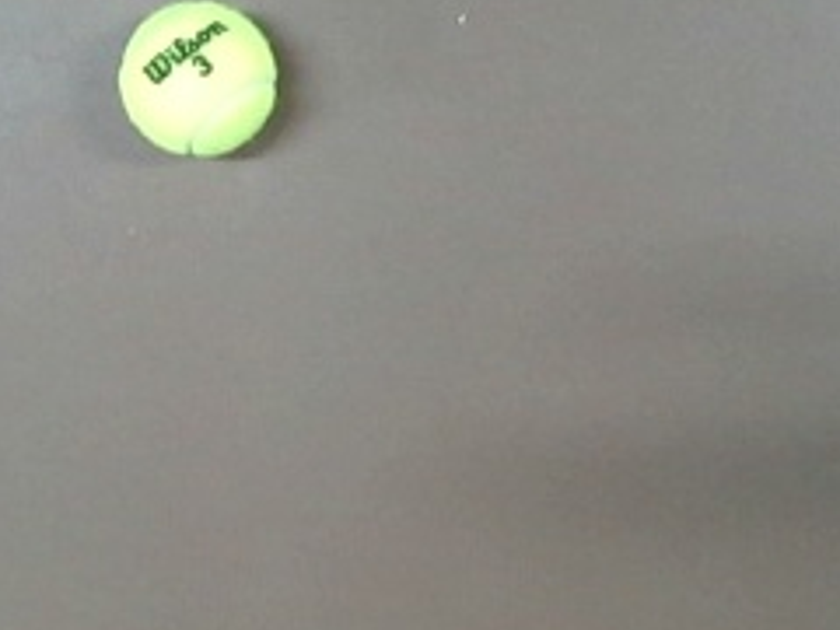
14 cm wide hole, the ball near (201, 57) pass or not Answer: yes
Please tell me the depth of the ball near (201, 57) as seen from the camera. I need it in cm. Just the number. Answer: 57.4
